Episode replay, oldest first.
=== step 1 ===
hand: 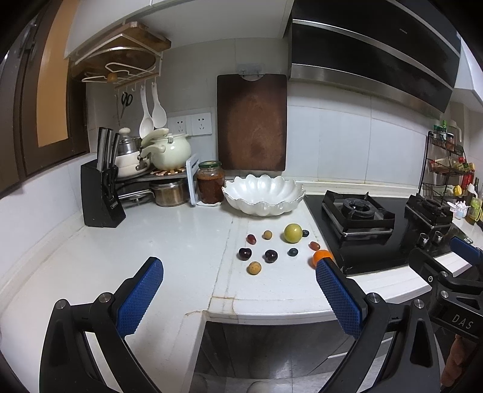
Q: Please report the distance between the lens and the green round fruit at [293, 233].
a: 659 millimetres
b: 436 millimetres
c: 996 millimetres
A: b
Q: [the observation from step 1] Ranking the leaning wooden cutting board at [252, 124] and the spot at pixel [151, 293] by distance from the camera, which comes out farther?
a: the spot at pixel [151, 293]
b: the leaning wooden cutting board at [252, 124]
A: b
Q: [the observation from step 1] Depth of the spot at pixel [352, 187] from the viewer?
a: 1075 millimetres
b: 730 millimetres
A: b
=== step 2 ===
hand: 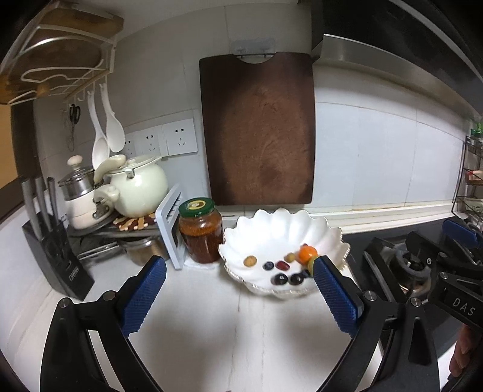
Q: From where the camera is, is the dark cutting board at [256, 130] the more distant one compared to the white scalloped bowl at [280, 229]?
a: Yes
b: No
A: b
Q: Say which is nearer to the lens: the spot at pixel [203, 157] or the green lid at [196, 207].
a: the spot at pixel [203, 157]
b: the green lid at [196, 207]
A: b
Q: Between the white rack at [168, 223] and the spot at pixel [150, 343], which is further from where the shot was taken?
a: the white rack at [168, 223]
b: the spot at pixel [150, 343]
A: a
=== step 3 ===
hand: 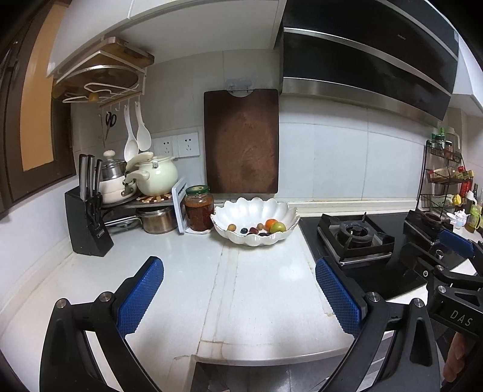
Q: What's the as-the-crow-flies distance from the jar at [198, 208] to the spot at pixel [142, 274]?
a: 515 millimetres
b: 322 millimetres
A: a
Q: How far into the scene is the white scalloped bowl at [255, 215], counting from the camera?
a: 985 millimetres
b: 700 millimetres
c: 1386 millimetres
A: b
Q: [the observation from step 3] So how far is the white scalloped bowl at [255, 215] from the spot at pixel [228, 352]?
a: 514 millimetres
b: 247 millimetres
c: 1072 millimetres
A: a
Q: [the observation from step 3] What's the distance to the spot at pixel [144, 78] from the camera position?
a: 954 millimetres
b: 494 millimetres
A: b
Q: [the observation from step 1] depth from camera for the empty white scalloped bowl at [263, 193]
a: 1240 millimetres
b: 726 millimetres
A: b
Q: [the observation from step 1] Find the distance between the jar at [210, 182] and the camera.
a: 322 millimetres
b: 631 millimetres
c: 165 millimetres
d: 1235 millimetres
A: b
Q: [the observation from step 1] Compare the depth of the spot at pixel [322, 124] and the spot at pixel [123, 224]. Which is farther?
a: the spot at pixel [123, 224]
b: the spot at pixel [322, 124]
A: b
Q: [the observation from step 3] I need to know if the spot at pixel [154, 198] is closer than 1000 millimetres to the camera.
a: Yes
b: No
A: a
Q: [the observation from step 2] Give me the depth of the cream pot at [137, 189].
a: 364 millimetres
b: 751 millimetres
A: a
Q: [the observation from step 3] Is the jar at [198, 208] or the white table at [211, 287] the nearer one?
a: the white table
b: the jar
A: a
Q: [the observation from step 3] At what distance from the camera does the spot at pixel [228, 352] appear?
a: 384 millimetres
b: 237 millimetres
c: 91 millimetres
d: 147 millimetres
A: b
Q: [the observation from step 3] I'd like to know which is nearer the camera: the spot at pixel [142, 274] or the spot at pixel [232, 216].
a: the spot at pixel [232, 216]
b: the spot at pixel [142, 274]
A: b
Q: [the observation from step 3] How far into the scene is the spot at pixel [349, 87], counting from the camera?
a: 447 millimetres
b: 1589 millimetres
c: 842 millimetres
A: a
